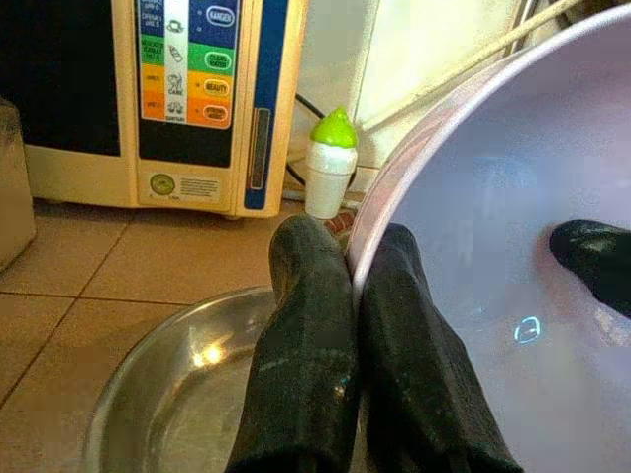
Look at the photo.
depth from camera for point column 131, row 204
0.331 m.

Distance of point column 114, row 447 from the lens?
0.153 m.

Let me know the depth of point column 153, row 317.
0.255 m.

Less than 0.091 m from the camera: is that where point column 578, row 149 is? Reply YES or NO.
NO.

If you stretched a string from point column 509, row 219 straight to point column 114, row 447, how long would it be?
0.170 m.

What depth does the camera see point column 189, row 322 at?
0.212 m.

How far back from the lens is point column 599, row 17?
0.072 m.

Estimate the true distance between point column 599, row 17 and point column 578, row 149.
0.068 m.

